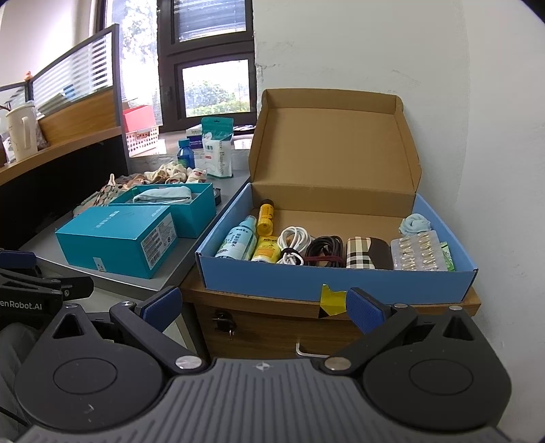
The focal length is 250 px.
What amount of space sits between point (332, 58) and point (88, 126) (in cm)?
76.4

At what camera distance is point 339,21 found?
0.436 metres

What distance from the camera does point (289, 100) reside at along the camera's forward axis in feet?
1.818

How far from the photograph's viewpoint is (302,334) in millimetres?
310

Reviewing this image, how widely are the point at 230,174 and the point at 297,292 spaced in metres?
0.383

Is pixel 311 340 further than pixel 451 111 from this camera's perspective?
No

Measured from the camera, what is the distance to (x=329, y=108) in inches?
21.47

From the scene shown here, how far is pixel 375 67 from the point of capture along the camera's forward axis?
47.6 centimetres

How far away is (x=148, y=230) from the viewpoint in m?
0.268

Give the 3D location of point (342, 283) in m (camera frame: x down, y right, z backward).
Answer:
(0.058, 0.082, -0.251)

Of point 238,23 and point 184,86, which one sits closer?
point 238,23

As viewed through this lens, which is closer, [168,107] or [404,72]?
[404,72]

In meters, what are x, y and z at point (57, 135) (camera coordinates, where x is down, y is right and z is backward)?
(-0.355, -0.793, -0.681)

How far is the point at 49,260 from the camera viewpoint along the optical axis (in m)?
0.306

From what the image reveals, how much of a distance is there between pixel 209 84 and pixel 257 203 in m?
1.307

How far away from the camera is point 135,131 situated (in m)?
0.710

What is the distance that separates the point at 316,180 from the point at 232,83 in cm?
126.0

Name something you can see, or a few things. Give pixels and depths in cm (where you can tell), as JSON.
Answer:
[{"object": "plaid case", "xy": [361, 252], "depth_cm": 30.5}, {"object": "white cable", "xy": [293, 240]}, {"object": "pill blister", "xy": [417, 254], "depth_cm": 27.6}]
